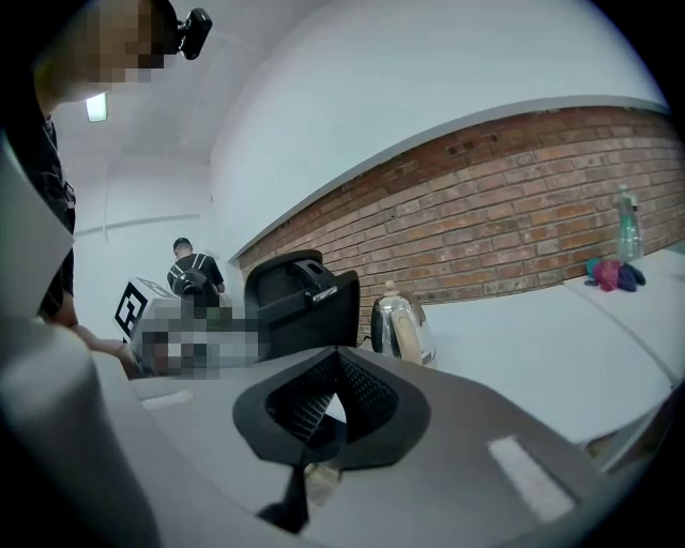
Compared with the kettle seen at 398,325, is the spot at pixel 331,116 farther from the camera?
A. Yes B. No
A
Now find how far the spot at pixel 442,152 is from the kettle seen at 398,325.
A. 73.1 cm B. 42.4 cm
A
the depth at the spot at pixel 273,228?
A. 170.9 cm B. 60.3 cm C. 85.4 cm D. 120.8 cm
D
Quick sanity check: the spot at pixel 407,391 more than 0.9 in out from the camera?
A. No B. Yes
B
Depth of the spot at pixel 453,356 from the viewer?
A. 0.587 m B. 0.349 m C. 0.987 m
B
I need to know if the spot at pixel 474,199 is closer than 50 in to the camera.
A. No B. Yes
B
